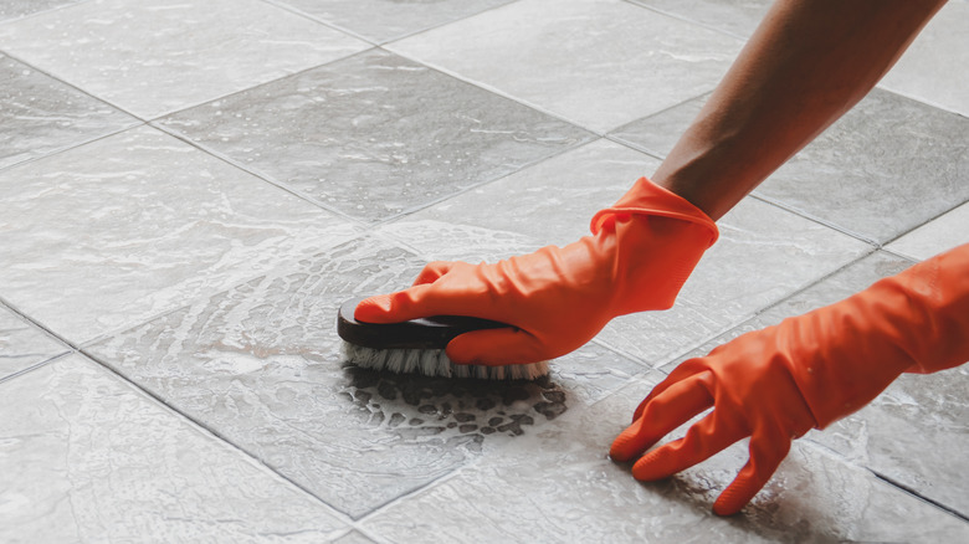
Operator: depth of the scrub brush
(in m)
Robot: around 1.21 m
Operator: Estimate the distance from the camera to the orange rubber glove located at 560,282. (in m)
Robot: around 1.20 m
Operator: Checking: how far is pixel 794,286 from my camera right now in m?
Robot: around 1.35 m
Operator: Out of pixel 907,222 and pixel 825,85, which is closer in?
Robot: pixel 825,85
Operator: In this photo, does pixel 21,276 lie less than 2 m from the point the shot was taken from? Yes or no?
Robot: yes
